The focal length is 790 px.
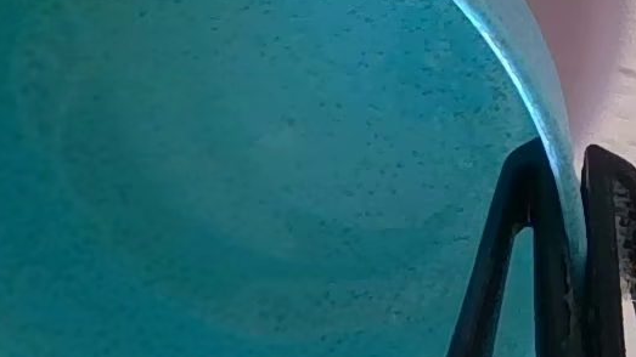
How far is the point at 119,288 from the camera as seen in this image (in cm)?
17.7

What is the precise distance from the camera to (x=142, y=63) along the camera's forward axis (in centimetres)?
16.8

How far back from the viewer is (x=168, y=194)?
0.583 ft

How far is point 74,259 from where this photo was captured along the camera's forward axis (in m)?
0.175

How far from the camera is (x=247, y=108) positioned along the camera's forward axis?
0.558 feet

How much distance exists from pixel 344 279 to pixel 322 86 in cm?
4.3

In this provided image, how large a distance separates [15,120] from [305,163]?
0.056 meters

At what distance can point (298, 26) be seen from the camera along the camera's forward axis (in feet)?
0.526

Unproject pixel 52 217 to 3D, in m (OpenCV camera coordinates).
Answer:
(-0.052, 0.008, 0.174)

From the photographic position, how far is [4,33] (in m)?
0.160

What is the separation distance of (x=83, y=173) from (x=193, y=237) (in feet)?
0.084

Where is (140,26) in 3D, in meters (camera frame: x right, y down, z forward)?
(-0.033, -0.030, 0.164)

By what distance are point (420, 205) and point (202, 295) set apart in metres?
0.052

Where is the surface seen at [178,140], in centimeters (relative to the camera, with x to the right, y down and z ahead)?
(-2.8, -0.8, 17.4)

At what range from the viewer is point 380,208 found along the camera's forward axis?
0.562 feet

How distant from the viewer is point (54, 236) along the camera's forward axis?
173 millimetres

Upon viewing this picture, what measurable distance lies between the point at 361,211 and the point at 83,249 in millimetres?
58
